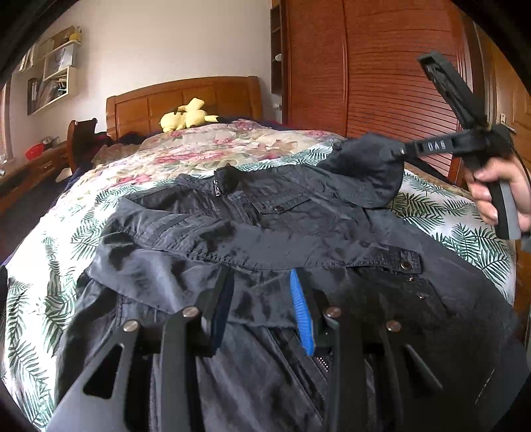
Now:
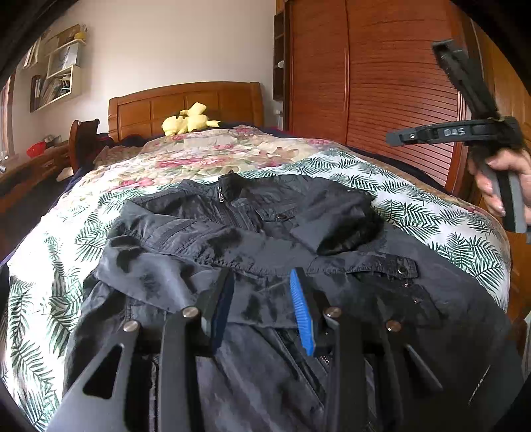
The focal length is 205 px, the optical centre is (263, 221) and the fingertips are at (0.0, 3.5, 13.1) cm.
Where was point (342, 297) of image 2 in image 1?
[342, 294]
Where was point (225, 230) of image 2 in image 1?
[219, 224]
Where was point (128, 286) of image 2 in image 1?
[119, 283]
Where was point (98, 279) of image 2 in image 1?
[91, 278]
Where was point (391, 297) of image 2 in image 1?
[394, 293]
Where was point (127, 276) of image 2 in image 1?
[119, 274]
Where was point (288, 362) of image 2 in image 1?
[280, 364]
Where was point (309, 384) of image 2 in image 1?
[303, 389]
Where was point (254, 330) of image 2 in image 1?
[246, 329]
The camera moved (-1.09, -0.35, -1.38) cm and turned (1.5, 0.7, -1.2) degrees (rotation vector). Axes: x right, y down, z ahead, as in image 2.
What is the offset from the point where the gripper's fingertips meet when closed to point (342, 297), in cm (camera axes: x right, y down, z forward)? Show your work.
Same point in image 1: (342, 294)
Lens distortion: too large to triangulate
Depth by eye ≈ 18.6 cm
Right of the camera ≈ 8.1 cm
Down from the camera ≈ 7.8 cm
From the fingertips = (right, down, depth) - fingertips = (8.1, 7.8, 18.6) - (0.0, 3.5, 13.1) = (8.1, 4.3, 5.5) cm
Is that point where the fingertips would close? no
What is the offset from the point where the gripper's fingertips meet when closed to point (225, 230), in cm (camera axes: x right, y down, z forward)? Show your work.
Same point in image 1: (219, 224)
Lens distortion: small
Corrected for the turn = (219, 224) rotated by (-1.5, -0.7, 1.2) degrees = (216, 228)
Shift in x = 216 - 225 = -9 px, too small to triangulate
Depth by eye ≈ 32.1 cm
Right of the camera = (x - centre x) × depth / focal length = (225 - 263) × 32.1 / 205 = -6.0 cm
Down from the camera = (y - centre y) × depth / focal length = (230 - 221) × 32.1 / 205 = 1.4 cm
From the fingertips = (right, down, depth) - fingertips = (-6.0, 1.4, 32.1) - (0.0, 3.5, 13.1) = (-6.0, -2.1, 19.0) cm
Is that point where the fingertips would close? no
